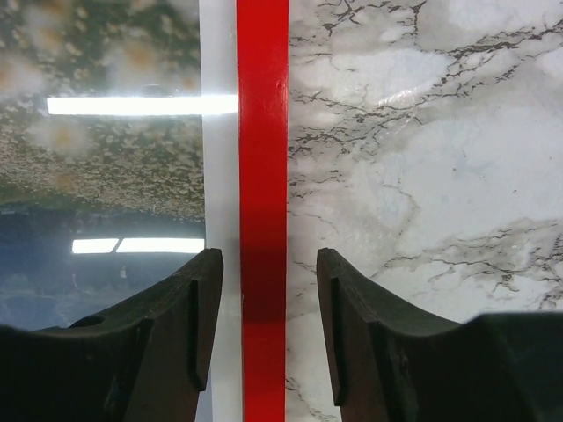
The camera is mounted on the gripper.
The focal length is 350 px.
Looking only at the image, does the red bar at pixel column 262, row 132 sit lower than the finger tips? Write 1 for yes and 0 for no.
0
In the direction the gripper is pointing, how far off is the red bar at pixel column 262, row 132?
approximately 3.4 cm
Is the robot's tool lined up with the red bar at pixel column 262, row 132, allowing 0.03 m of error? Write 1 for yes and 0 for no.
0
